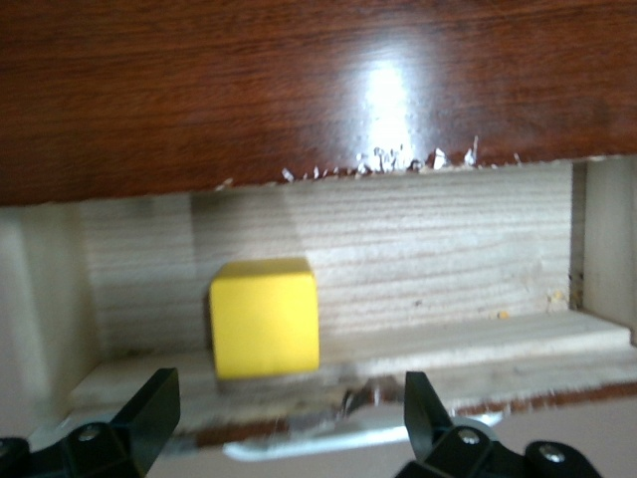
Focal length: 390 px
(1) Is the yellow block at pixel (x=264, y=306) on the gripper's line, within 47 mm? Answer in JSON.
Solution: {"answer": true}
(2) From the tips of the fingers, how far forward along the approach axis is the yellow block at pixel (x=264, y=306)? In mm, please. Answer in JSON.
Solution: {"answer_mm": 29}
